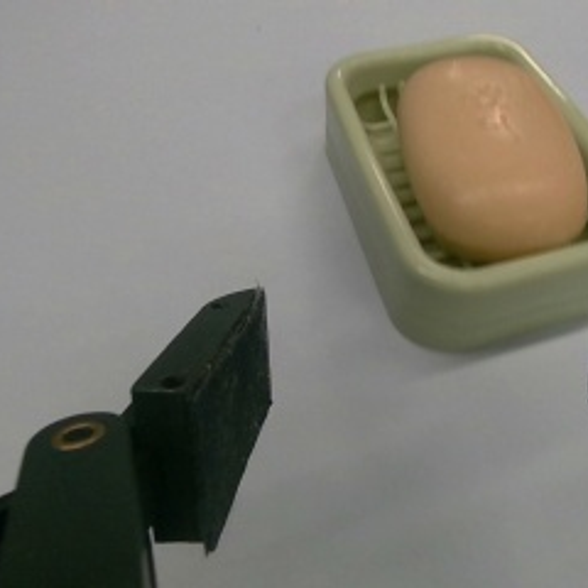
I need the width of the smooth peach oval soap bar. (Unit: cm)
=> approximately 5.4 cm
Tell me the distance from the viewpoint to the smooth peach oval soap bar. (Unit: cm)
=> approximately 16.2 cm
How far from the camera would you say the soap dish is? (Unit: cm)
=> approximately 15.2 cm
